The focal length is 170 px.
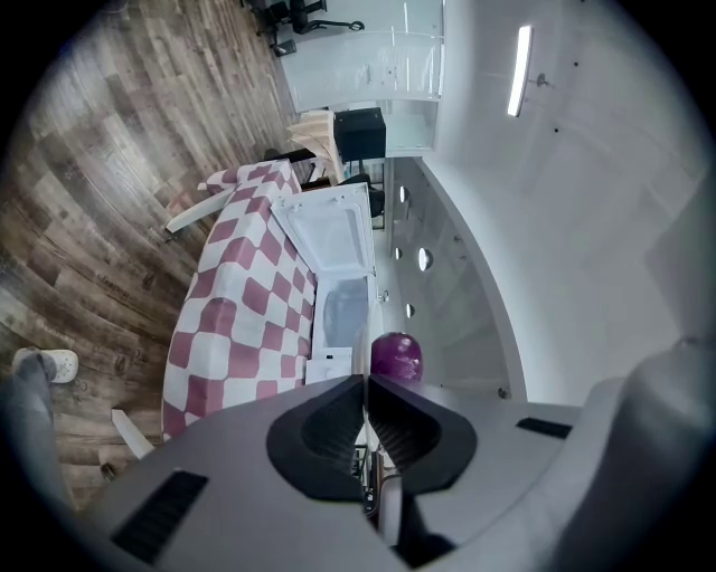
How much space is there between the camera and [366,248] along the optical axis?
0.538 meters

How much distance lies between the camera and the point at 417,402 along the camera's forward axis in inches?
2.60

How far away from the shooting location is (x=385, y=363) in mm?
108

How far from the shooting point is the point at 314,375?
473mm

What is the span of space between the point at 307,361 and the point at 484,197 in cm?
298.6

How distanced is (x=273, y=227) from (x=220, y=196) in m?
0.355

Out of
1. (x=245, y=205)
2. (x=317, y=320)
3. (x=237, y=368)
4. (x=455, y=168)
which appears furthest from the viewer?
(x=455, y=168)

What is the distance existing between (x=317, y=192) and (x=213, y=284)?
0.969ft

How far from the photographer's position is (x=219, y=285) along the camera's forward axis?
0.839ft

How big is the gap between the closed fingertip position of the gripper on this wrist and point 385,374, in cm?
1.1

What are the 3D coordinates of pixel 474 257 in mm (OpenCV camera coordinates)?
(1248, -339, 1612)

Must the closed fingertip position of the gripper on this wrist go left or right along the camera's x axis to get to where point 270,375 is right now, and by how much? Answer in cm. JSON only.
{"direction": "left", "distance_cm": 21.4}

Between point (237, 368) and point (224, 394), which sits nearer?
point (224, 394)

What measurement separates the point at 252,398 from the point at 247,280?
0.238m

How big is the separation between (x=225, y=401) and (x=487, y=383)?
3.658 m

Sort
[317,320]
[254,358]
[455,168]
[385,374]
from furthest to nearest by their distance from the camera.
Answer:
[455,168]
[317,320]
[254,358]
[385,374]

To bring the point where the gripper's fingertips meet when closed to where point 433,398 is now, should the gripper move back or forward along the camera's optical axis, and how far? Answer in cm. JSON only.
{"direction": "back", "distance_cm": 4.3}

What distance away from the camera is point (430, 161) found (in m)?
2.569

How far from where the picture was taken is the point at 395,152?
2581mm

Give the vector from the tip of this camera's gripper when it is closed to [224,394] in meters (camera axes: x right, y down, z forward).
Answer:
(-0.229, 0.121, 0.095)

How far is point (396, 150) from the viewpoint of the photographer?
8.366ft

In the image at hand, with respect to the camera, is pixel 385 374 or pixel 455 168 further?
pixel 455 168

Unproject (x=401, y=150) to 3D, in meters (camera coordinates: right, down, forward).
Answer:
(0.757, -2.542, 2.539)

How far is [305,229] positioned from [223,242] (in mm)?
217

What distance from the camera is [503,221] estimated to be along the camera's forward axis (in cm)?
172.7

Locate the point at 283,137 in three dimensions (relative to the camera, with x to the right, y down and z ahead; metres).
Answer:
(-0.982, -1.954, 1.642)
